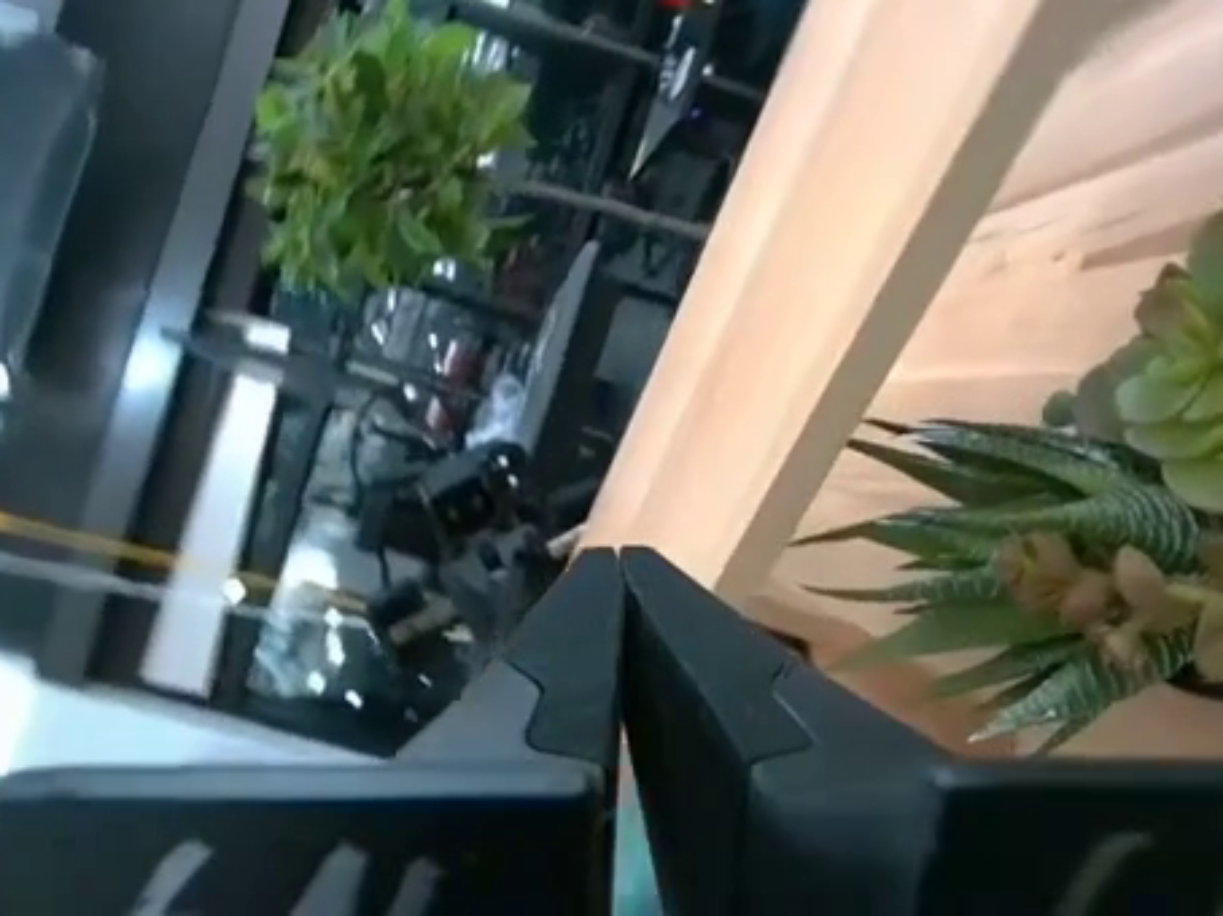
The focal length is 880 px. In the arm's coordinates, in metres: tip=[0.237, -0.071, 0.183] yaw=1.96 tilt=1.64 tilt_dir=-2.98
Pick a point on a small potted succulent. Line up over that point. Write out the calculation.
Small potted succulent: at (1151, 550)
Going straight down, the gripper lands: right of the image
Offset right in the image ≈ 0.022 m (measured parallel to the ground, though from here the point appears left of the landing spot)
Offset up in the image ≈ 0.068 m
Image right, in the arm's axes = (cos(yaw), sin(yaw)) = (cos(1.96), sin(1.96)) = (-0.379, 0.925)
Image up, in the arm's axes = (-sin(yaw), cos(yaw)) = (-0.925, -0.379)
Move = offset right * image right + offset up * image up = 0.022 * (-0.379, 0.925) + 0.068 * (-0.925, -0.379) = (-0.071, -0.005) m
Target = tip + move = (0.237, -0.071) + (-0.071, -0.005) = (0.166, -0.076) m
Distance to move = sqrt((-0.071)^2 + (-0.005)^2) = 0.071 m
Lined up to begin with (within 0.02 m)? 0.071 >= 0.02, so no
